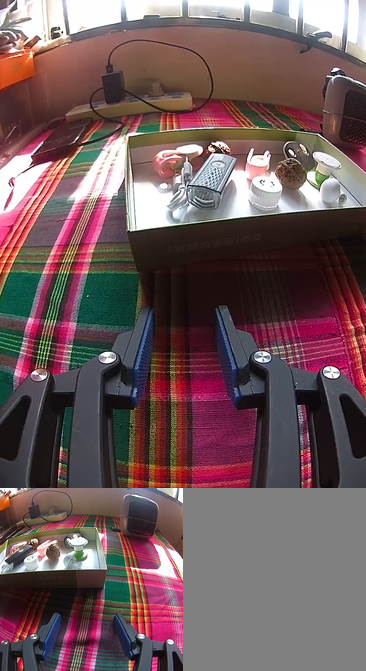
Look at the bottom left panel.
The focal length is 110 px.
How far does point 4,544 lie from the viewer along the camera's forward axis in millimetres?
199

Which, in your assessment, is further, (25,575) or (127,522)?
(127,522)

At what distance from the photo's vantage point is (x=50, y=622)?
9.1cm

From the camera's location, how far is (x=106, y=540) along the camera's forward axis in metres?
0.259

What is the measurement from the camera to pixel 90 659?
8.8 cm

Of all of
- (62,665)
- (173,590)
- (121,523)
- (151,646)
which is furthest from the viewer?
(121,523)

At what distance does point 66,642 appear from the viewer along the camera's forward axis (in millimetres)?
100

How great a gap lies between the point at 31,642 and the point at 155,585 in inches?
7.56

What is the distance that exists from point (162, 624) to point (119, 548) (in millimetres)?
181

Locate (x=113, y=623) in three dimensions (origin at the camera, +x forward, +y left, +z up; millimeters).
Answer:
(118, -26, -52)

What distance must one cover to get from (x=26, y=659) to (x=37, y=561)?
16.8 centimetres

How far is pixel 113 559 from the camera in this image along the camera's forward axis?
0.664 ft

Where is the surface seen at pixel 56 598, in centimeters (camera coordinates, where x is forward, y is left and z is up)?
(13.9, 4.7, -2.6)

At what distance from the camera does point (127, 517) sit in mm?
243

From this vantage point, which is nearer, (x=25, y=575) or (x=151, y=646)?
(x=151, y=646)

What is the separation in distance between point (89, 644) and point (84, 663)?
0.077 feet

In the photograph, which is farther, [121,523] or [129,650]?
[121,523]

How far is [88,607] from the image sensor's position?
132mm

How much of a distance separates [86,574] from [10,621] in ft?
0.412

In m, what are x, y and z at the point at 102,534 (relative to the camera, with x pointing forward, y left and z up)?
(0.283, -0.031, 0.127)

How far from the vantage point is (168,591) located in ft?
0.508

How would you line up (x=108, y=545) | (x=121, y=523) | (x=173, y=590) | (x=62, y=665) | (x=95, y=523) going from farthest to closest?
1. (x=95, y=523)
2. (x=121, y=523)
3. (x=108, y=545)
4. (x=173, y=590)
5. (x=62, y=665)

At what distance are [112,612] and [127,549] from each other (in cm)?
16.7
